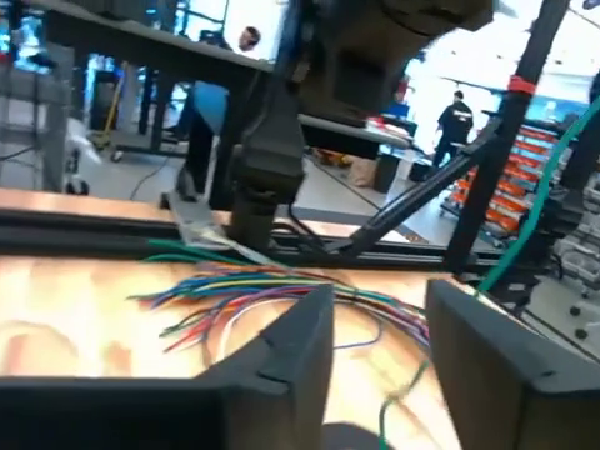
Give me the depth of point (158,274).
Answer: 44.0 cm
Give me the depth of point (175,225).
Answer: 52.4 cm
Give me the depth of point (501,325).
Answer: 7.3 cm
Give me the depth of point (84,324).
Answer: 34.3 cm
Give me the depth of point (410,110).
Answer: 480.5 cm
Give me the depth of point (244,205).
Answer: 49.8 cm
